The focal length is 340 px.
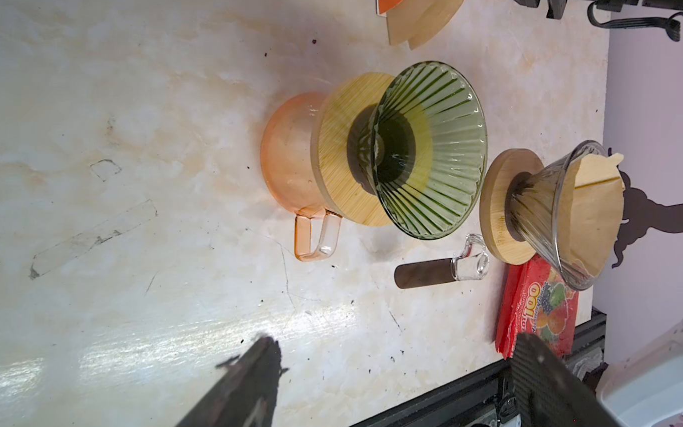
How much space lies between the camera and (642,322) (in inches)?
25.49

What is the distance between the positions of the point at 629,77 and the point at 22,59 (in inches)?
37.08

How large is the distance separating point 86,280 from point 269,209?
12.1 cm

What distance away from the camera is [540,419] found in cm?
8.0

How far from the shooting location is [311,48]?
29.6 cm

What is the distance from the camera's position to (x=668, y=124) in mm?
577

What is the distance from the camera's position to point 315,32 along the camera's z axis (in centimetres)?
29.5

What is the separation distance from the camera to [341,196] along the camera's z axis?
217 mm

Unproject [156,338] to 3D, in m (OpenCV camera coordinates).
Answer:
(-0.127, 0.080, 0.274)

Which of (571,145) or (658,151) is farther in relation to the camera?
(658,151)

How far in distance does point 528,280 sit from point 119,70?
49.9 centimetres

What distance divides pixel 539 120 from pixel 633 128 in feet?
1.131

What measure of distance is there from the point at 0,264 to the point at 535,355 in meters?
0.281

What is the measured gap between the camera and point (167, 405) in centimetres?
28.5

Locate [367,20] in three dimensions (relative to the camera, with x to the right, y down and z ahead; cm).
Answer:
(2.7, -18.3, 31.9)

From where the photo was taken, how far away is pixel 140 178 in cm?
25.3

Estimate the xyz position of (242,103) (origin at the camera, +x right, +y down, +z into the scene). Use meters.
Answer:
(-0.077, -0.084, 0.276)

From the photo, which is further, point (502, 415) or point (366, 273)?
point (502, 415)

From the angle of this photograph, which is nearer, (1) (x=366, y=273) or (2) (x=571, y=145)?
(1) (x=366, y=273)

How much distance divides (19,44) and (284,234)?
198 millimetres

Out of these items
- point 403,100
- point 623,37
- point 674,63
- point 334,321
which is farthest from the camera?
point 623,37

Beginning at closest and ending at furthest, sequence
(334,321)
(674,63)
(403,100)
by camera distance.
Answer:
(403,100)
(334,321)
(674,63)

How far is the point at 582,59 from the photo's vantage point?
55.6 centimetres
